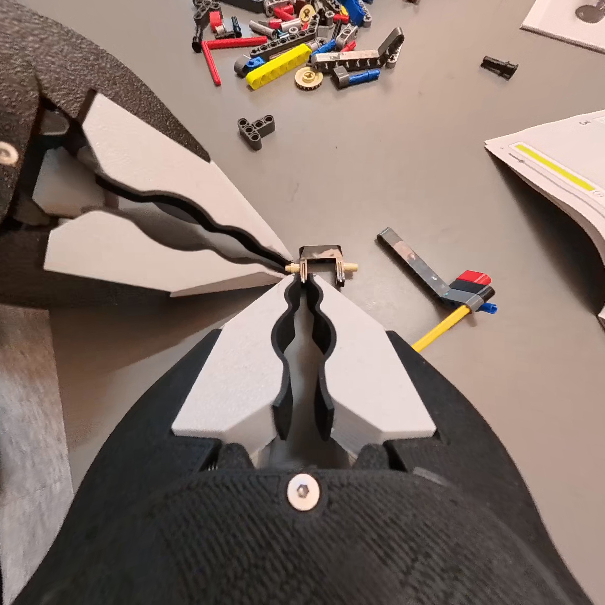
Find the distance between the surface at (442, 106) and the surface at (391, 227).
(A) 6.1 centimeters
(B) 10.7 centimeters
(B) 10.7 centimeters
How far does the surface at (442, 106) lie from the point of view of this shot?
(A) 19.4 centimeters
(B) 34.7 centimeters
(A) 19.4 centimeters
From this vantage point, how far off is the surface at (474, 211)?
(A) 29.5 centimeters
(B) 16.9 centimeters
(B) 16.9 centimeters
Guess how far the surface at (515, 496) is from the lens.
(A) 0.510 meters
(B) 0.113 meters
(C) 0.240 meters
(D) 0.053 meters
(D) 0.053 meters
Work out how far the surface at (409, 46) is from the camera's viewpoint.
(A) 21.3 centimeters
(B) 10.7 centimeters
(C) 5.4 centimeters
(A) 21.3 centimeters
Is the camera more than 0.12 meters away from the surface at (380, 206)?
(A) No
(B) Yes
(B) Yes
